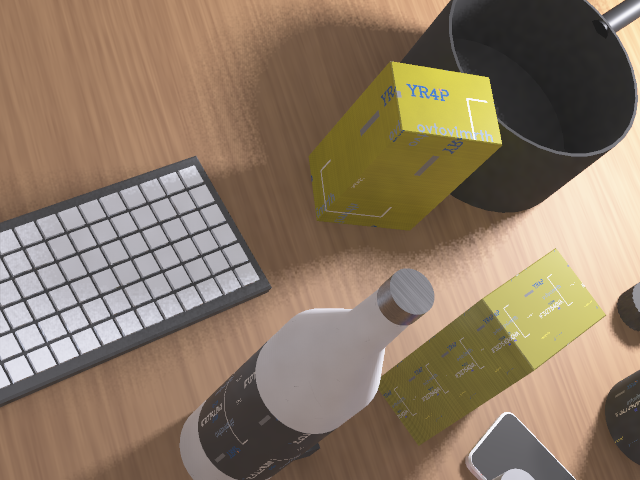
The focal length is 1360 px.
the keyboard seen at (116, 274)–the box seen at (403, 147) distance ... 246 millimetres
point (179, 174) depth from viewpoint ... 1121 millimetres
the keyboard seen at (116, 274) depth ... 1054 millimetres
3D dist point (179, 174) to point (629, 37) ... 590 millimetres
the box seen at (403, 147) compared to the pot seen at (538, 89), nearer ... the box
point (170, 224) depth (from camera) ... 1094 millimetres
